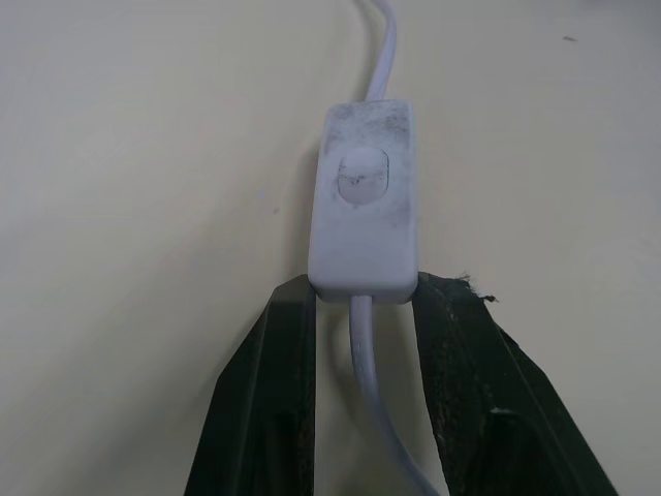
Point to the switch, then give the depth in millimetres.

<364, 200>, 92 mm

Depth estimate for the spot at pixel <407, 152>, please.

97 mm

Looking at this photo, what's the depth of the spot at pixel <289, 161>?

134 mm

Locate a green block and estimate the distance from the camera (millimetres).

not in the image

